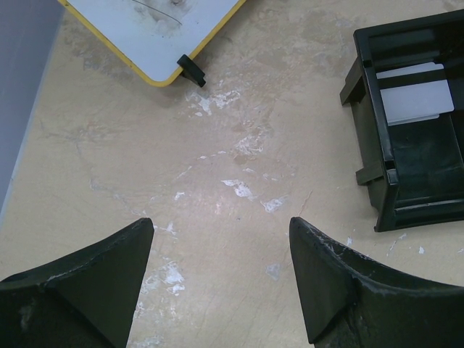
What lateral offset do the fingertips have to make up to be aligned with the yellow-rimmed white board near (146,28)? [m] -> Left by 0.085 m
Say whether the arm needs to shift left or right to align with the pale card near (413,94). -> Right
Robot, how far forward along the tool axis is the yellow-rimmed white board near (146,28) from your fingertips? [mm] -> 233 mm
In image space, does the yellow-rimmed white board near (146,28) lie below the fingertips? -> No
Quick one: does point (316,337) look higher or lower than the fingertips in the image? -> Lower
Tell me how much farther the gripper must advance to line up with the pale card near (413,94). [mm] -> 182 mm
